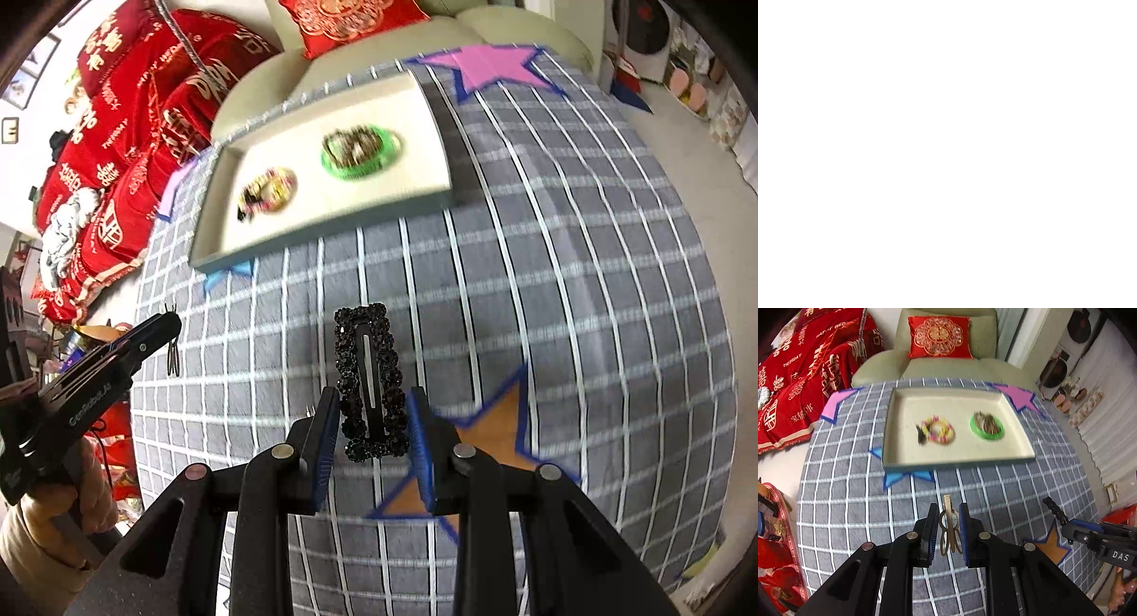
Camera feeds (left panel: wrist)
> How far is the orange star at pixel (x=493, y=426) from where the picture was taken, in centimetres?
18.2 centimetres
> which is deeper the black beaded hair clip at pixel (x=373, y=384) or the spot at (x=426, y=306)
the spot at (x=426, y=306)
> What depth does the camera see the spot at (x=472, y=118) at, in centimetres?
24.2 centimetres
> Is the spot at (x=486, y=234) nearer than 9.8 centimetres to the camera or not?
no
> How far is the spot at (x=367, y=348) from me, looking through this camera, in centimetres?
12.9 centimetres
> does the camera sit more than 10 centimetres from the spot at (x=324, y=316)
yes
